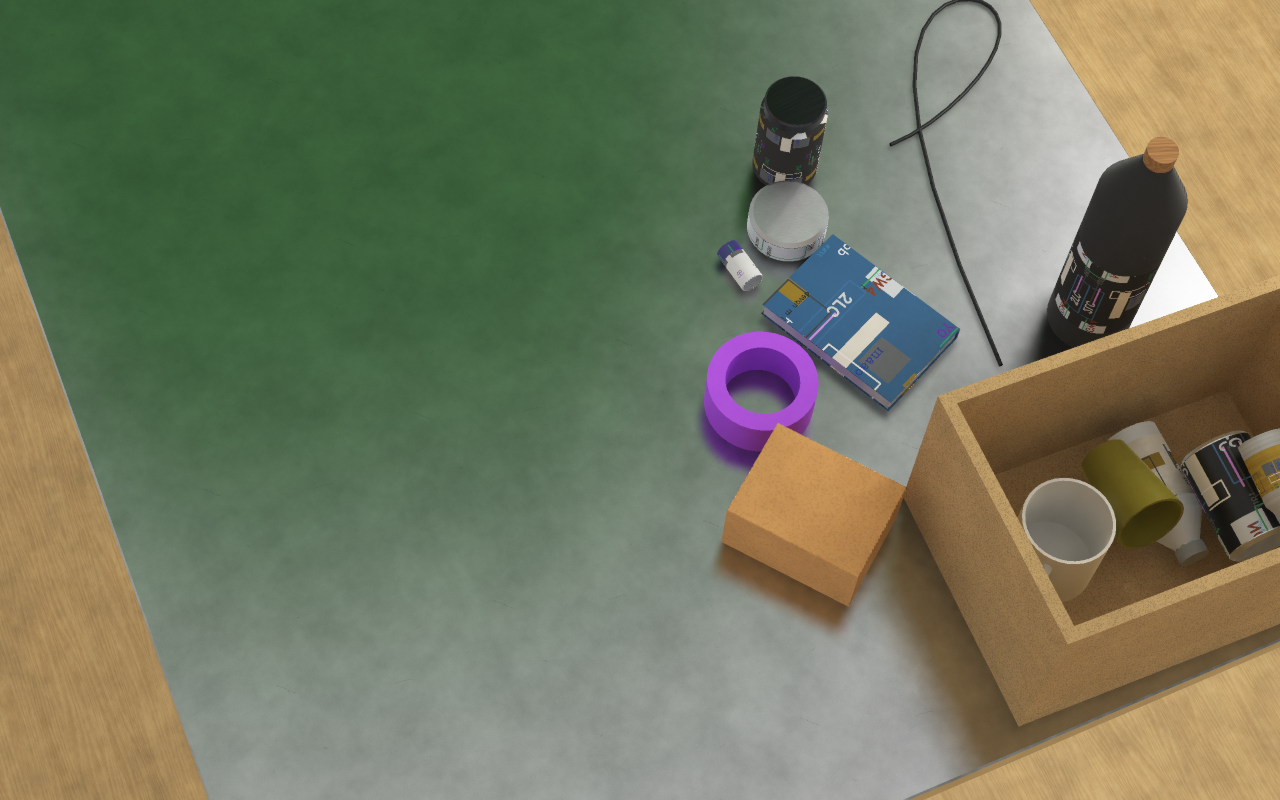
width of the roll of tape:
0.11 m.
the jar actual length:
0.11 m.
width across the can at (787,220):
0.08 m.
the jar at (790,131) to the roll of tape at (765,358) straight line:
0.24 m.
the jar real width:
0.07 m.
